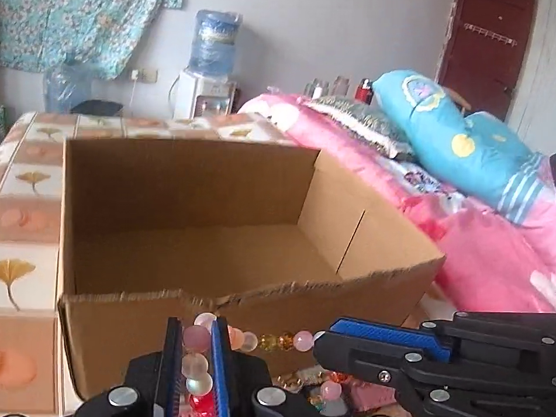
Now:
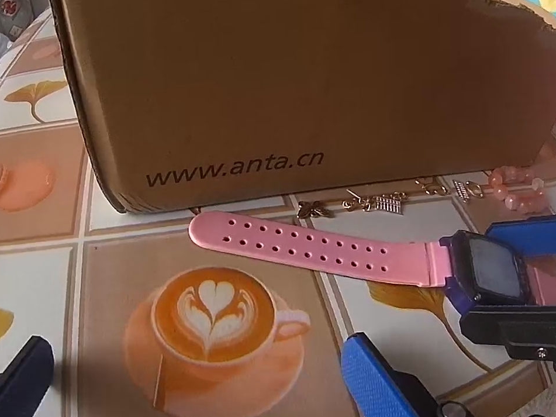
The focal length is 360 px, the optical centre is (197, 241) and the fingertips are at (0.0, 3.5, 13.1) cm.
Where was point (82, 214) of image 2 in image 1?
[59, 401]
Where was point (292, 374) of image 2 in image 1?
out of view
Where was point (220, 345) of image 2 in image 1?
out of view
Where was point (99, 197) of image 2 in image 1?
[68, 388]
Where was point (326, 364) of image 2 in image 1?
out of view
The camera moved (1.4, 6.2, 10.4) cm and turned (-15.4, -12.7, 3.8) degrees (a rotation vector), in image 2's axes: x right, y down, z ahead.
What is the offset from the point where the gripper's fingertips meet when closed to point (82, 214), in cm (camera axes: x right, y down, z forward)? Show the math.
In image 1: (59, 401)
Lens distortion: too large to triangulate
Depth ≈ 15.2 cm
Right of the camera ≈ -5.0 cm
Down from the camera ≈ -1.2 cm
Offset = (right, down, depth) - fingertips = (-5.0, -1.2, 15.2) - (0.0, 3.5, 13.1) = (-5.0, -4.7, 2.1) cm
Would the fingertips close on that exact spot? no
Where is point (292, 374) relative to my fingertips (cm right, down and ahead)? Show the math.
In image 1: out of view, so can't triangulate
Depth ≈ 11.1 cm
Right of the camera ≈ 3.2 cm
Down from the camera ≈ 4.4 cm
Offset = (right, down, depth) - fingertips = (3.2, 4.4, 11.1) - (0.0, 3.5, 13.1) = (3.2, 0.9, -2.0) cm
Would the fingertips close on that exact spot? maybe
